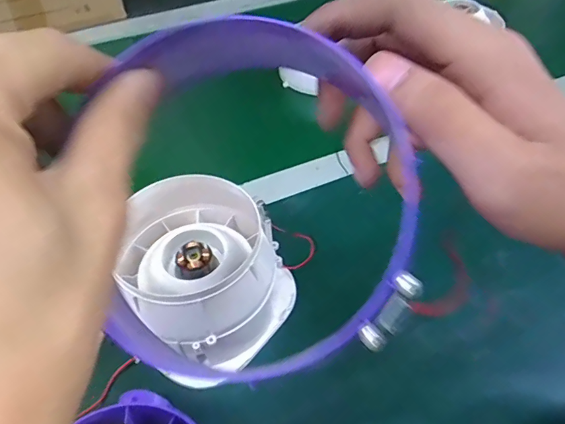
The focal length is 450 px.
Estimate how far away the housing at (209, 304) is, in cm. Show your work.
Edges: (204, 174), (205, 365)
Actual size: about 15.6 cm
Size in pixels = sqrt((205 - 204)^2 + (365 - 174)^2) = 191 px
Distance = focal length * actual size / size in pixels = 450 * 15.6 / 191 = 36.8 cm
